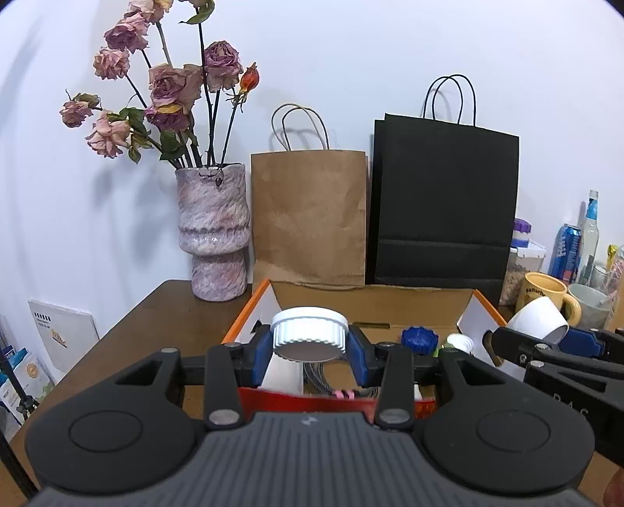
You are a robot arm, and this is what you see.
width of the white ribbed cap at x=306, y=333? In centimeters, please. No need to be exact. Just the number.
3
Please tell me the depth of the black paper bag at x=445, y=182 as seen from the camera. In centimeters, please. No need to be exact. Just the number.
42
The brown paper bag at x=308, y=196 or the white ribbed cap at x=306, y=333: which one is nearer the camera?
white ribbed cap
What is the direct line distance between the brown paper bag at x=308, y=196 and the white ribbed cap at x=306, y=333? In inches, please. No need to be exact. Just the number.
15
